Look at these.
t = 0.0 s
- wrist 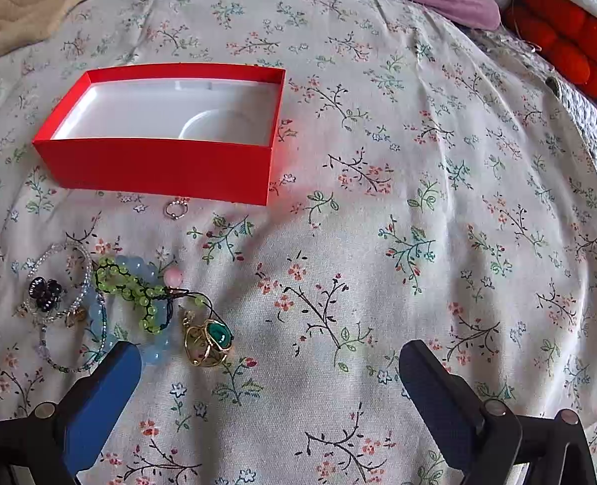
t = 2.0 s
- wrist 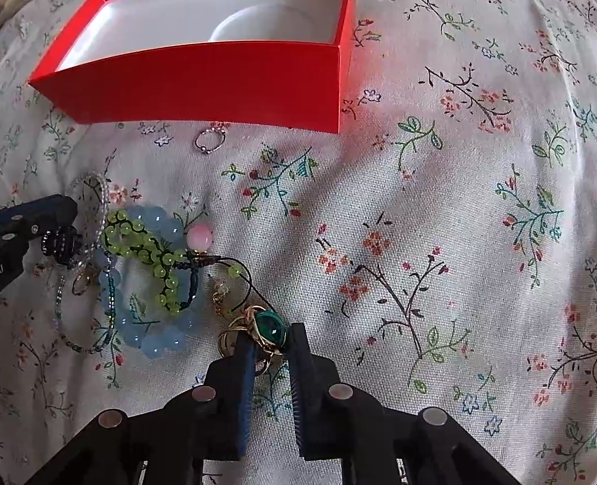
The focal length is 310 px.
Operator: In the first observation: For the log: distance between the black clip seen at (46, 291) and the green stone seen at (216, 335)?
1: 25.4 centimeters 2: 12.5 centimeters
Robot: 2
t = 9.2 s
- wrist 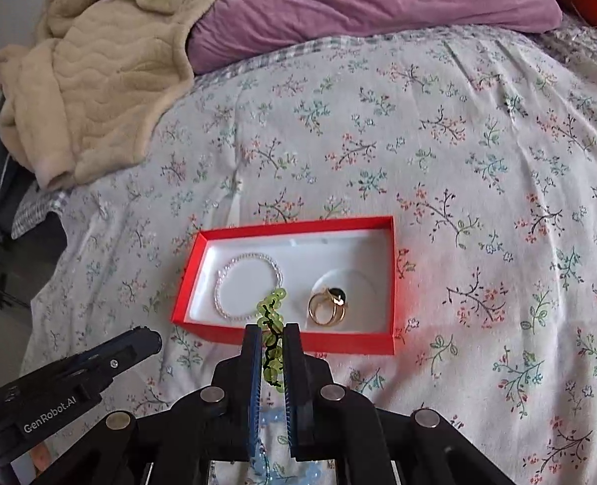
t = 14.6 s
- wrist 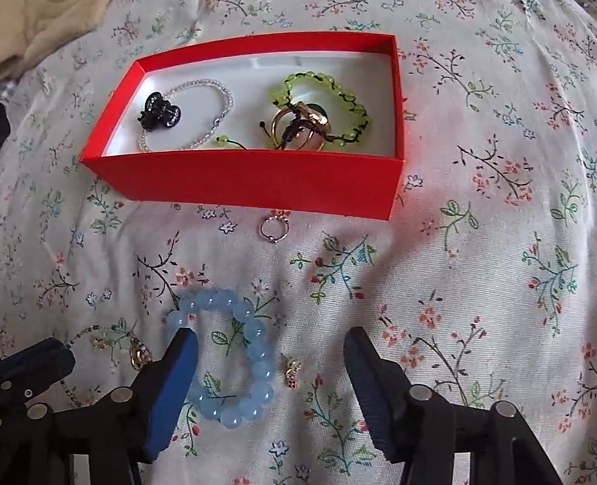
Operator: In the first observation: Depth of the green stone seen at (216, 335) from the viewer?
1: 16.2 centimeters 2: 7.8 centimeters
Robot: 1
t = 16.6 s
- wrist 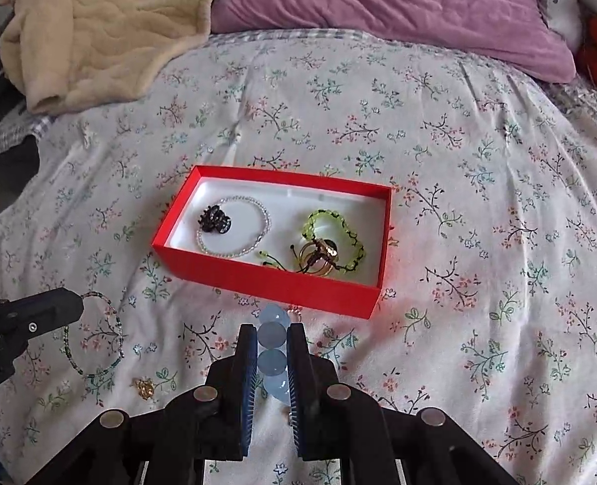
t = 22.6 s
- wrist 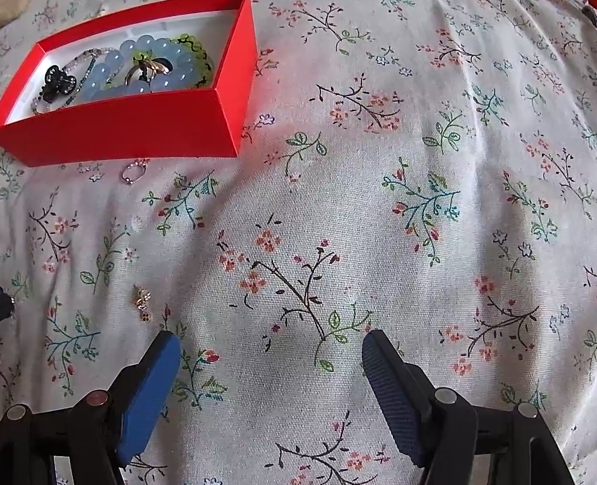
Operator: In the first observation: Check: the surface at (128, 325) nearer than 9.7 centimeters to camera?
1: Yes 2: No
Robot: 2
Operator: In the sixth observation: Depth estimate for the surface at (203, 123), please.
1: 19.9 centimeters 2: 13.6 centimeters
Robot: 2
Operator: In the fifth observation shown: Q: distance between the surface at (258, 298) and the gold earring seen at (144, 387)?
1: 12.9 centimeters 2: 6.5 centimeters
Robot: 1
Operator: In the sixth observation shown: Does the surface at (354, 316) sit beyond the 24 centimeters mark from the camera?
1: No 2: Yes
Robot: 1
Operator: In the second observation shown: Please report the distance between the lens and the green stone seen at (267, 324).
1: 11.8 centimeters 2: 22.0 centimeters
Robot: 1
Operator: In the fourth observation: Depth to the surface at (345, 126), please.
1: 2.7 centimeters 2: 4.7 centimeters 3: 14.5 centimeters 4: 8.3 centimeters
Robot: 3
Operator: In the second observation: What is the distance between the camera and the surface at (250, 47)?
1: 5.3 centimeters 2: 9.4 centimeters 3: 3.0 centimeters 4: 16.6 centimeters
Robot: 2
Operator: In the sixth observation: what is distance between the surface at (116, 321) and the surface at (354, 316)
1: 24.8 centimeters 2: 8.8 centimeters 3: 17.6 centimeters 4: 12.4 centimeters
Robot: 4
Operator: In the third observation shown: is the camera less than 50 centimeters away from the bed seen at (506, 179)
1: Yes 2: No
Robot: 1
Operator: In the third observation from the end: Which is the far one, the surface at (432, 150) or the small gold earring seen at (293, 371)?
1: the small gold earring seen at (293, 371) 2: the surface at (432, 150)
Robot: 2
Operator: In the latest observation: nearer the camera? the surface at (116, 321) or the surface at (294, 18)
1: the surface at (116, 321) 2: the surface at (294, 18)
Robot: 1
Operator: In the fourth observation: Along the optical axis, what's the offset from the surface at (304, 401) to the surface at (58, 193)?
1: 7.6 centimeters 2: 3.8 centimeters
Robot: 1
